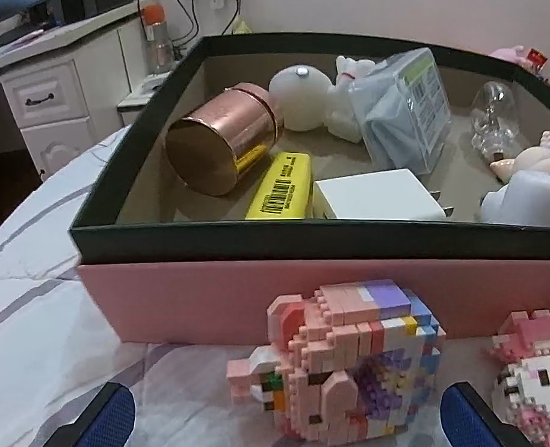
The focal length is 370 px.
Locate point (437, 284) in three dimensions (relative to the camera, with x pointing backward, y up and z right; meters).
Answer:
(-0.107, -0.018, 0.051)

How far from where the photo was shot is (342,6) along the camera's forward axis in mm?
1096

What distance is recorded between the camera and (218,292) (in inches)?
4.39

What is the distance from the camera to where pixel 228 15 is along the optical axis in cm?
116.6

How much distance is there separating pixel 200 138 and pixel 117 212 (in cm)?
6.0

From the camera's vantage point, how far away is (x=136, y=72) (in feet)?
3.687

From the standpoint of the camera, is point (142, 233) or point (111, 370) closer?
point (142, 233)

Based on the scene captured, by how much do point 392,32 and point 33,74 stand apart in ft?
3.696

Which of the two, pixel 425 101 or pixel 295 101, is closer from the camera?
pixel 425 101

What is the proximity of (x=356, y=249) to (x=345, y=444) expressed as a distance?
63 millimetres

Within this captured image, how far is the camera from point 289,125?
0.232m

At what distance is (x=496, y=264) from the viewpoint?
0.101 metres

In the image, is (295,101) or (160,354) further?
(295,101)

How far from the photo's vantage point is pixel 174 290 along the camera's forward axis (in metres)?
0.112

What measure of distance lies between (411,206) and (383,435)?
0.093 metres

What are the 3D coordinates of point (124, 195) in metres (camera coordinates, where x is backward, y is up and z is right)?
(-0.137, 0.012, -0.059)

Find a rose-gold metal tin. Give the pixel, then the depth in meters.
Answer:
(221, 141), 0.169 meters

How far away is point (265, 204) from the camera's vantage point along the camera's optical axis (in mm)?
164
